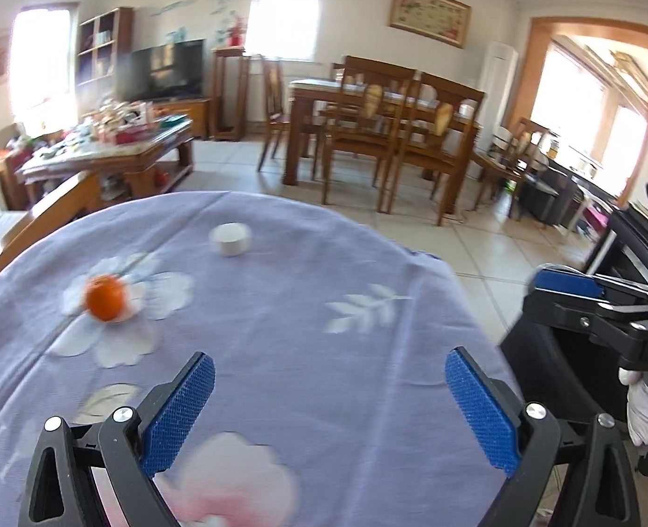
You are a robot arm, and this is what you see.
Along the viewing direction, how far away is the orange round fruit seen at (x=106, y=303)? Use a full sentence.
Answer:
In camera coordinates, the orange round fruit seen at (x=106, y=303) has a depth of 0.177 m.
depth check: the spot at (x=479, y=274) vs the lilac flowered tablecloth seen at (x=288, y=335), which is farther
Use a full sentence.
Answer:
Comparing how far the spot at (x=479, y=274) and the lilac flowered tablecloth seen at (x=288, y=335) are from the camera, the farther is the spot at (x=479, y=274).
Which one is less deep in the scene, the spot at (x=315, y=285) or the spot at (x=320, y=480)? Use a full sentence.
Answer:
Weighing the spot at (x=315, y=285) against the spot at (x=320, y=480) for camera distance, the nearer is the spot at (x=320, y=480).
